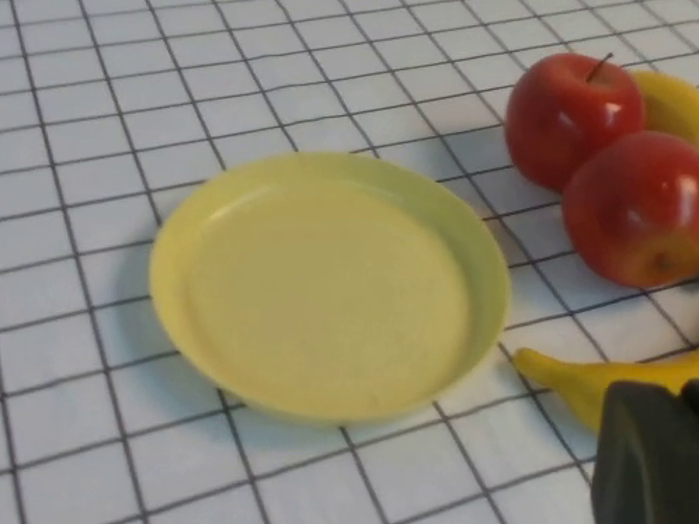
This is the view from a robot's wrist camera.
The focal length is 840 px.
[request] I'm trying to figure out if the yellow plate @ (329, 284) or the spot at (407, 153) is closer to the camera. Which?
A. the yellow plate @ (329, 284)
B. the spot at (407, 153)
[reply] A
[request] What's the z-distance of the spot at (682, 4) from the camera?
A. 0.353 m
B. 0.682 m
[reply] B
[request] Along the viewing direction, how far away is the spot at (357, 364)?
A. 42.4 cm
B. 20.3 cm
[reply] A
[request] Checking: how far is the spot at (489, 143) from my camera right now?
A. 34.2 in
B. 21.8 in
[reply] B
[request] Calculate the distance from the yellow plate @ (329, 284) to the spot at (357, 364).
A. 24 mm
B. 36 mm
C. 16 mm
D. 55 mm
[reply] D
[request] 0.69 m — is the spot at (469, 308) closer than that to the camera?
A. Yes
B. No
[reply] A
